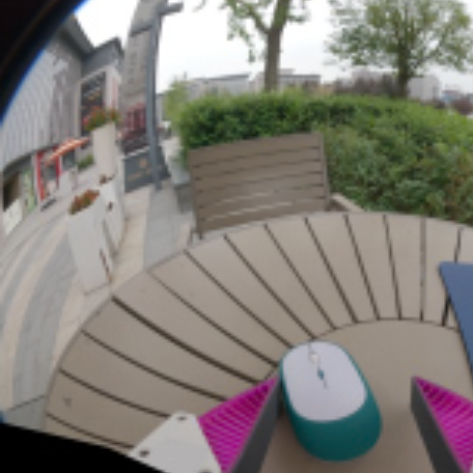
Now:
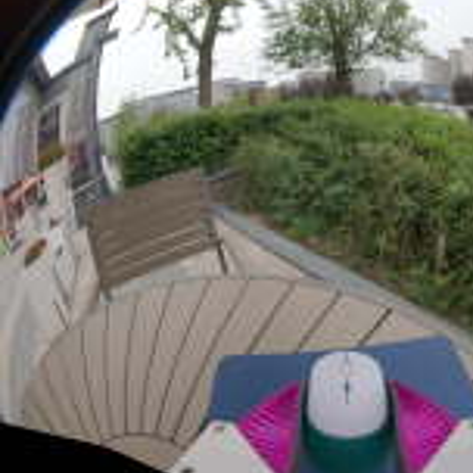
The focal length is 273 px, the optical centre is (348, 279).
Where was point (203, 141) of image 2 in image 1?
[273, 122]
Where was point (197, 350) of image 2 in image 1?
[407, 255]
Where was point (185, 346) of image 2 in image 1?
[393, 252]
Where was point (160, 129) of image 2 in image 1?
[231, 104]
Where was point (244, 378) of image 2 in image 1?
[462, 273]
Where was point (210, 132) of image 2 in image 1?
[280, 114]
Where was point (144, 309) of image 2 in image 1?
[322, 226]
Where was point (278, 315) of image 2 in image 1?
[461, 242]
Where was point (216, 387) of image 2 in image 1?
[443, 277]
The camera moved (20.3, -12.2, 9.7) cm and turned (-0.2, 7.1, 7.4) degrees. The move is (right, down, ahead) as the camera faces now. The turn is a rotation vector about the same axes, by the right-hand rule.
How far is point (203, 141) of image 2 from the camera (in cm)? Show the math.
Match in image 1: (273, 122)
Lens distortion: too large to triangulate
Depth by eye ~ 249.4 cm
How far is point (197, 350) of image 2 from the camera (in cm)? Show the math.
Match in image 1: (407, 255)
Lens distortion: too large to triangulate
Depth by eye ~ 27.2 cm
